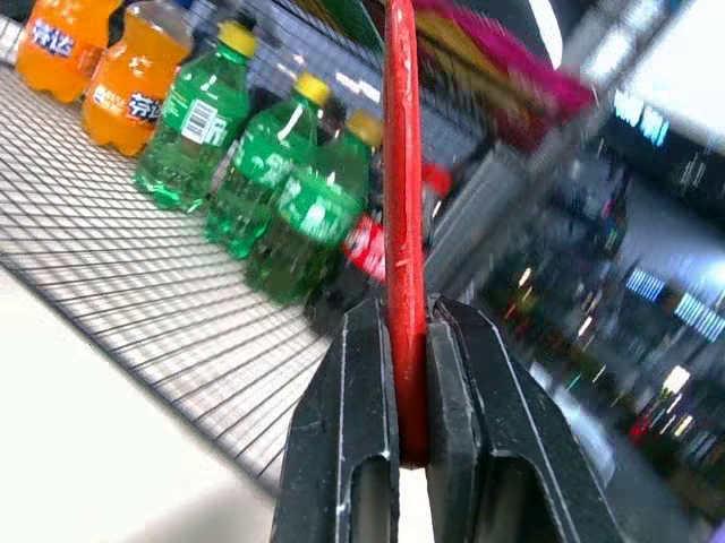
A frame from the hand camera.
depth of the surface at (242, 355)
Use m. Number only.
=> 0.270
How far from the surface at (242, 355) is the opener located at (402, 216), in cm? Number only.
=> 21.7
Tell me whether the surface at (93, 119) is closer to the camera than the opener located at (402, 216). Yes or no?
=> no
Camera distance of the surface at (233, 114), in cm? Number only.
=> 36.3
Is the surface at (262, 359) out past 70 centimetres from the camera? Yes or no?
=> no
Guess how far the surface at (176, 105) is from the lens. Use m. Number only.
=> 0.348
